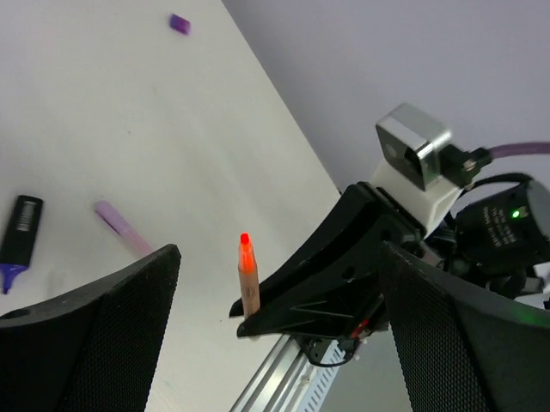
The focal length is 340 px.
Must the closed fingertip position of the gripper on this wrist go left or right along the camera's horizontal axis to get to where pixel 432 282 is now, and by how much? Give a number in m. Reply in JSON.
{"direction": "right", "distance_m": 0.045}

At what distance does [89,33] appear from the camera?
46.2 cm

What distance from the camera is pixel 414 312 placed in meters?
0.107

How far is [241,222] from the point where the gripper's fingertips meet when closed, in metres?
0.399

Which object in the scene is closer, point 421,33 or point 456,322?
point 456,322

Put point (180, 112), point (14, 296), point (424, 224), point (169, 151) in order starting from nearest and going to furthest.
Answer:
point (424, 224) → point (14, 296) → point (169, 151) → point (180, 112)

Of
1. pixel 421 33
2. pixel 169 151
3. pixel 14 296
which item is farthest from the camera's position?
pixel 421 33

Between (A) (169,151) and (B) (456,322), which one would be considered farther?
(A) (169,151)

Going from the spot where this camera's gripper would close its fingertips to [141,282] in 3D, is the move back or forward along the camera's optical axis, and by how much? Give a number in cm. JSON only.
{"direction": "back", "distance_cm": 4.0}

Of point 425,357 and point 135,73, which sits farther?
point 135,73

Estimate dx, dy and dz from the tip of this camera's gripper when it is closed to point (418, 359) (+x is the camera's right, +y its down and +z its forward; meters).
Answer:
(0.045, 0.029, -0.045)

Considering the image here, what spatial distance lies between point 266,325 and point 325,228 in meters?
0.076

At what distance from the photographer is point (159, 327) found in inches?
4.88

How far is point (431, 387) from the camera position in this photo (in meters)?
0.095

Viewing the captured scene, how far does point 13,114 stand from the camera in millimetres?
367

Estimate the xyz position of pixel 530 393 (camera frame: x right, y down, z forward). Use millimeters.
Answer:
(46, 34, 61)

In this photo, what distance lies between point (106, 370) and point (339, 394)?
0.579 meters

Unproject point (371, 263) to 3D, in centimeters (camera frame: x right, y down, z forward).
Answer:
(5.6, 3.4, 20.6)

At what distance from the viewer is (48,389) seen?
0.223 feet

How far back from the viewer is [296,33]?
2.332 feet

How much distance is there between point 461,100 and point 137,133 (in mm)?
561

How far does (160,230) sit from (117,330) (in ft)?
1.209

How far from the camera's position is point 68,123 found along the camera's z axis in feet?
1.329

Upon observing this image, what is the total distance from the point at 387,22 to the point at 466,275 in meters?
0.534

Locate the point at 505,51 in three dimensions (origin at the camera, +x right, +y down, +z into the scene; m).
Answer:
(0.372, -0.258, 0.548)

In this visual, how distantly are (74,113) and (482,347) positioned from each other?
47.7cm

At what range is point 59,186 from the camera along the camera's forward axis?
1.236 ft
